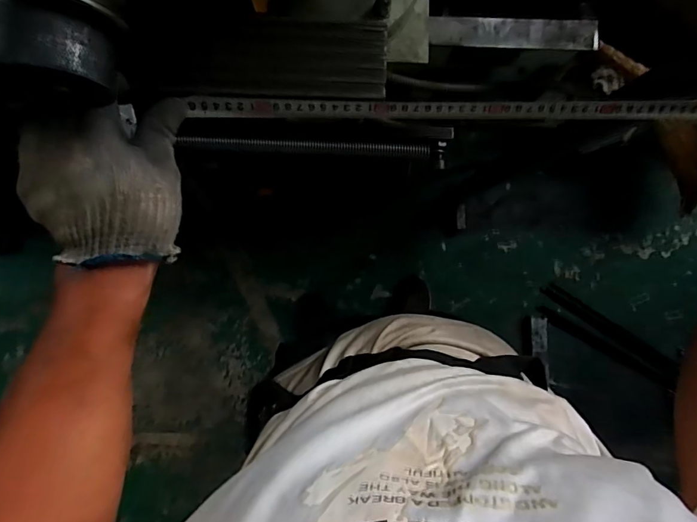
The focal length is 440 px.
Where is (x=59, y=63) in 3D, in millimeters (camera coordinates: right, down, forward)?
(-156, -107, 238)

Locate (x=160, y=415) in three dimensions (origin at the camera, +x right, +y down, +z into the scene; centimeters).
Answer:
(-60.3, 49.7, 143.7)

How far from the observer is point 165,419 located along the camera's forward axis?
143.8 centimetres

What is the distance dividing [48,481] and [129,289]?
134mm

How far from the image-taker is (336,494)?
0.717 ft

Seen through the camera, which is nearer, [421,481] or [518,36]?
[421,481]

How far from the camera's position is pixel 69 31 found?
0.238m

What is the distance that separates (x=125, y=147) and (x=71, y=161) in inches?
1.36

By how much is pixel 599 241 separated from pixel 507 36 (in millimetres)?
957

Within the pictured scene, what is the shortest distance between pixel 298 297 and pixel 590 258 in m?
1.004

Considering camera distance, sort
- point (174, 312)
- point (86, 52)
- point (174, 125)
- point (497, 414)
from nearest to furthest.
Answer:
point (86, 52) → point (497, 414) → point (174, 125) → point (174, 312)

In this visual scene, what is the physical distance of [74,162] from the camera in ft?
0.986

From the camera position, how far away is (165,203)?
0.334 m

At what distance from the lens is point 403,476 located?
0.761ft

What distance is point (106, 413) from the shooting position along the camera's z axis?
0.326 meters

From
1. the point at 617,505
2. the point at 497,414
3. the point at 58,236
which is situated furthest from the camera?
the point at 58,236

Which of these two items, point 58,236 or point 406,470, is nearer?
point 406,470

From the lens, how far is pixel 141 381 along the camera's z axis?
1.403m

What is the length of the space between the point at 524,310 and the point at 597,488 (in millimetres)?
1340

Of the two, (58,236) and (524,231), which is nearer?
(58,236)

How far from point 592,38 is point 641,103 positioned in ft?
1.861

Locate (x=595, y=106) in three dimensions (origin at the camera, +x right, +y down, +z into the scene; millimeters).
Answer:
(218, -136, 388)

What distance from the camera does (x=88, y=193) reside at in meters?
0.303
